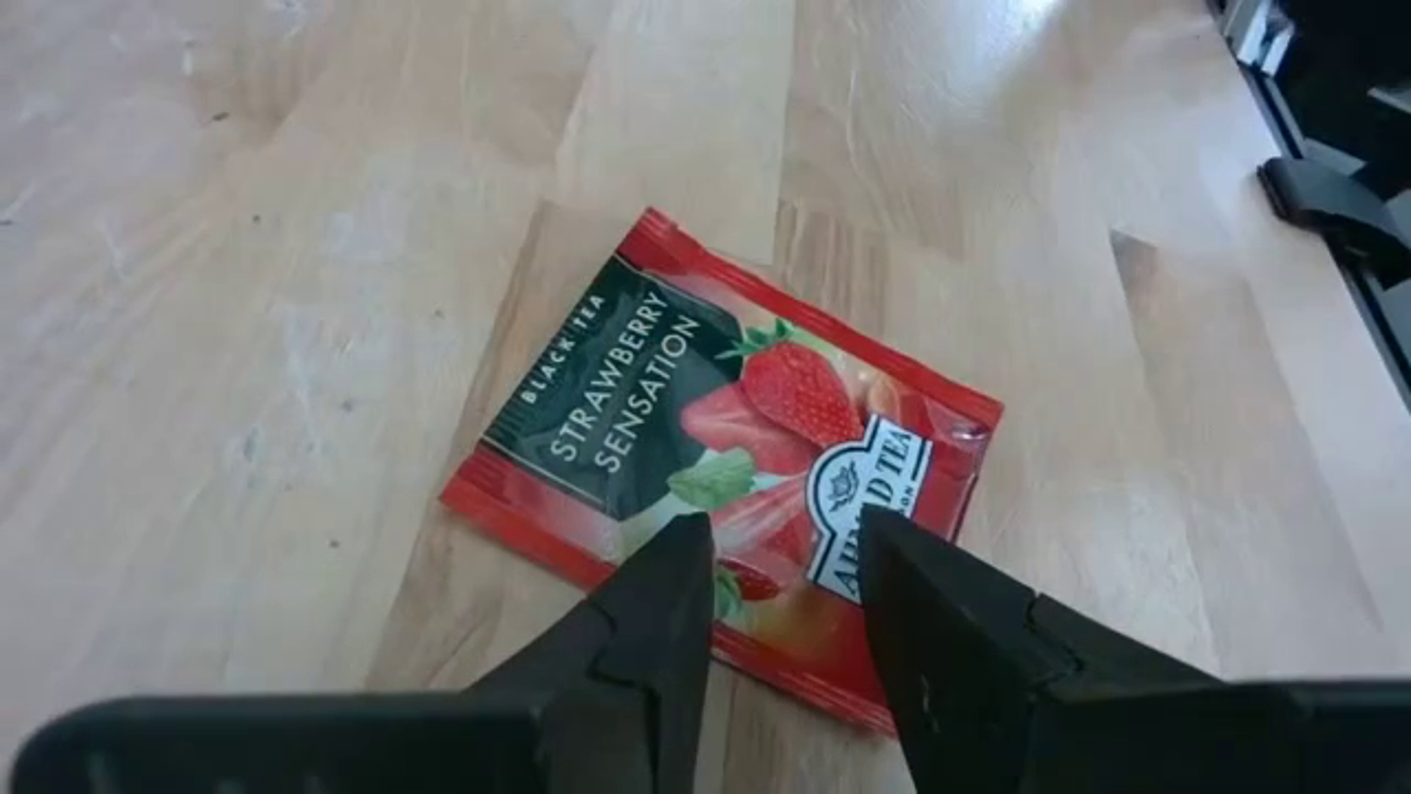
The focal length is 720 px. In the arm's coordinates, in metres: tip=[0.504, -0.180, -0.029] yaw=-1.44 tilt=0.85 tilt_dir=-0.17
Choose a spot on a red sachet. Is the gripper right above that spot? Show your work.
Red sachet: pixel (708, 400)
Going straight down, the gripper lands at: (770, 534)
Error right in the image ≈ -0.009 m
Error up in the image ≈ 0.022 m
Image right, in the arm's axes = (cos(yaw), sin(yaw)) = (cos(-1.44), sin(-1.44)) = (0.130, -0.991)
Image up, in the arm's axes = (-sin(yaw), cos(yaw)) = (0.991, 0.130)
Move = error right · image right + error up · image up = -0.009 · (0.130, -0.991) + 0.022 · (0.991, 0.130) = (0.021, 0.012) m
New position = tip + move = (0.504, -0.180) + (0.021, 0.012) = (0.525, -0.168) m
Distance to move = √(0.021² + 0.012²) = 0.024 m
Lined up (within 0.02 m)? 0.024 ≥ 0.02, so no
